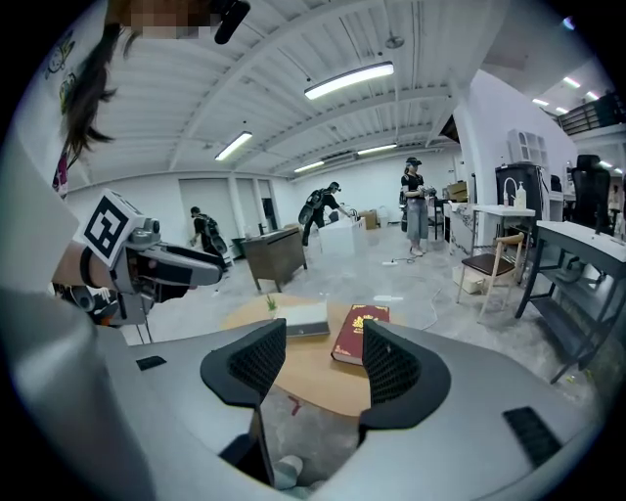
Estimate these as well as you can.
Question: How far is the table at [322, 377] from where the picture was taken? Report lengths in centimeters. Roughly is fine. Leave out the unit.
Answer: 40

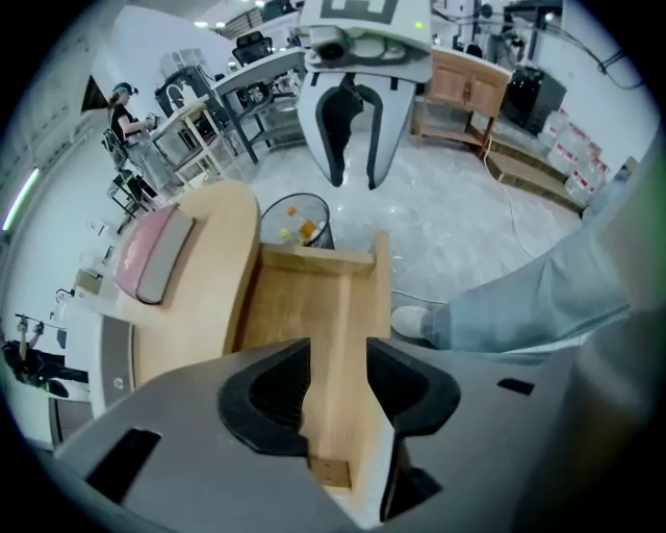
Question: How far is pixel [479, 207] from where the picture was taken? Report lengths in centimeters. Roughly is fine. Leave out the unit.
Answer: 68

